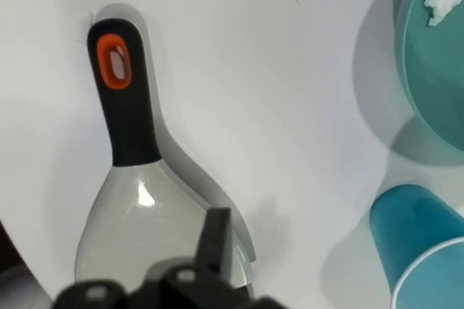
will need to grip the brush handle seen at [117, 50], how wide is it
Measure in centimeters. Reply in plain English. To fit around the brush handle seen at [117, 50], the fingers should spread 3.4 cm.
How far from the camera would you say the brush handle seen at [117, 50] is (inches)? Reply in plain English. The range from the camera to the brush handle seen at [117, 50] is 13.4 in.
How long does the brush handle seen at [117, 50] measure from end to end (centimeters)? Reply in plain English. Measured end to end, the brush handle seen at [117, 50] is approximately 10.3 cm.
